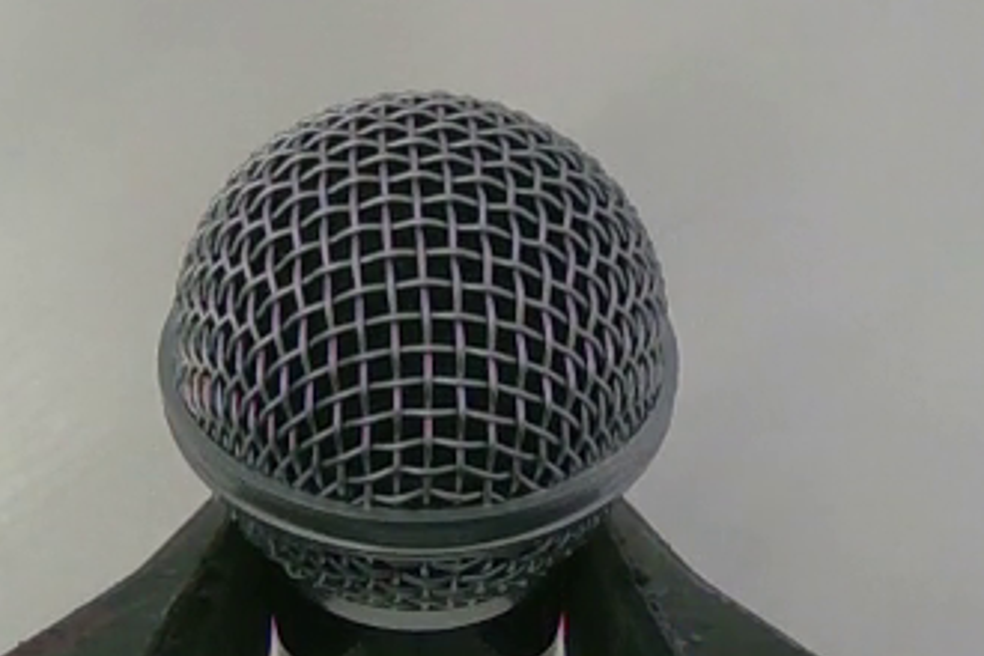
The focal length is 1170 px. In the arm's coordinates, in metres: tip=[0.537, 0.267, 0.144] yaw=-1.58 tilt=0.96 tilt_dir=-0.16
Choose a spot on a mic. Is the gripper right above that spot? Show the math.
Mic: at (418, 338)
Where the gripper would land: (426, 505)
Error right in the picture ≈ -0.010 m
Error up in the picture ≈ 0.017 m
Picture right, in the arm's axes = (cos(yaw), sin(yaw)) = (cos(-1.58), sin(-1.58)) = (-0.009, -1.000)
Picture up, in the arm's axes = (-sin(yaw), cos(yaw)) = (1.000, -0.009)
Move = error right · picture right + error up · picture up = -0.010 · (-0.009, -1.000) + 0.017 · (1.000, -0.009) = (0.017, 0.010) m
Goal = tip + move = (0.537, 0.267) + (0.017, 0.010) = (0.554, 0.277) m
Distance to move = √(0.017² + 0.010²) = 0.01972 m
Lined up (within 0.02 m)? 0.01972 < 0.02, so yes
